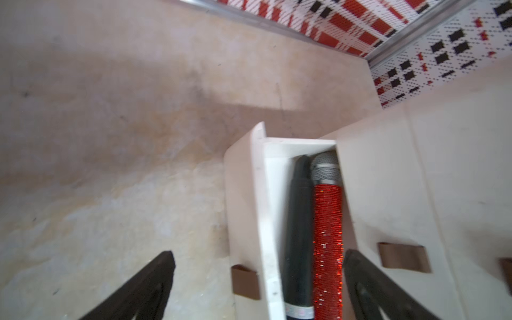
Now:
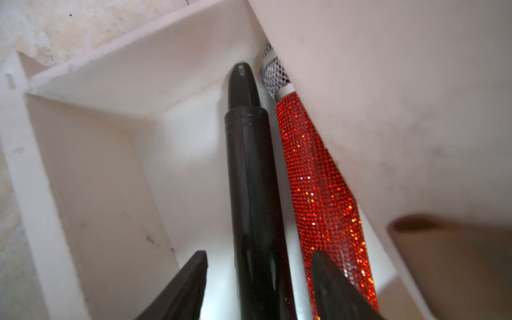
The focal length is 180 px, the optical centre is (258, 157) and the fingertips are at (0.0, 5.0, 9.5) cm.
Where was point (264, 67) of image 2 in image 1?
[320, 166]
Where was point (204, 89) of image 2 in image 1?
[283, 157]
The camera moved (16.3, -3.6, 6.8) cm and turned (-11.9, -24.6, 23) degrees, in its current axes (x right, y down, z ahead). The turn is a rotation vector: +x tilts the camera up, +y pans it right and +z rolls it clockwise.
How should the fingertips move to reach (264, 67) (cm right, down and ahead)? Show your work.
Match in image 1: (320, 166)
Lens distortion: small
With the camera's turn undone = (320, 166) rotated by (11.9, 24.6, -23) degrees = (420, 73)
Parallax in x = 420 − 264 = 156 px
Pixels from centre = 420 − 258 = 162 px
Depth = (focal length × move right − pixels from centre × move ahead) / parallax = (180 × 16.3 − 162 × 6.8) / 156 = (2934 − 1101.6) / 156 = 1832.4 / 156 = 11.7 cm
Right of the camera ≈ 0.4 cm
Down from the camera ≈ -5.5 cm
Offset = (right, down, depth) − fingertips = (0.4, -5.5, 11.7) − (0.0, 5.0, 9.5) = (0.4, -10.5, 2.2) cm
Would closing now pinch that exact spot? no
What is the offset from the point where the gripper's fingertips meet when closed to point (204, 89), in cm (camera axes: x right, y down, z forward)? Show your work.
Match in image 1: (283, 157)
Lens distortion: small
With the camera's turn undone = (283, 157) rotated by (11.9, 24.6, -23) degrees = (362, 87)
Parallax in x = 362 − 204 = 158 px
Pixels from centre = 362 − 258 = 104 px
Depth = (focal length × move right − pixels from centre × move ahead) / parallax = (180 × 16.3 − 104 × 6.8) / 158 = (2934 − 707.2) / 158 = 2226.8 / 158 = 14.1 cm
Right of the camera ≈ -4.3 cm
Down from the camera ≈ -5.0 cm
Offset = (right, down, depth) − fingertips = (-4.3, -5.0, 14.1) − (0.0, 5.0, 9.5) = (-4.3, -10.0, 4.6) cm
Would closing now pinch that exact spot? no
